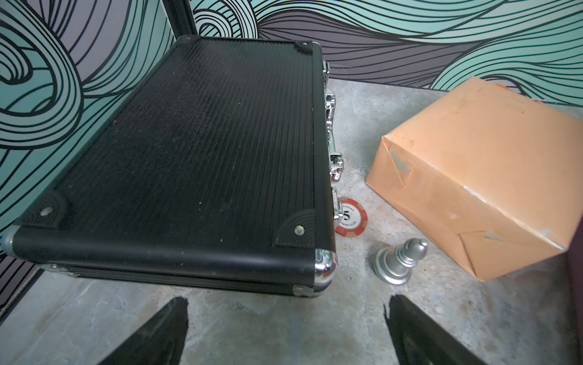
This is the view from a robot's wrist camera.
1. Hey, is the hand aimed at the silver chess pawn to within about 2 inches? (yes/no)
No
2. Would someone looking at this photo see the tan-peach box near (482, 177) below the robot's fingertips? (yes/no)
No
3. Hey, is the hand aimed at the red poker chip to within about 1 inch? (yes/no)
No
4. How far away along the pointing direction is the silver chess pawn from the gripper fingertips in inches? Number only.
1.7
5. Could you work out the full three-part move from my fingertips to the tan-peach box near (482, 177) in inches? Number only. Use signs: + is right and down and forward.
[5.6, -1.1, 2.8]
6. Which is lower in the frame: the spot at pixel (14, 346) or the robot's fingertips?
The spot at pixel (14, 346)
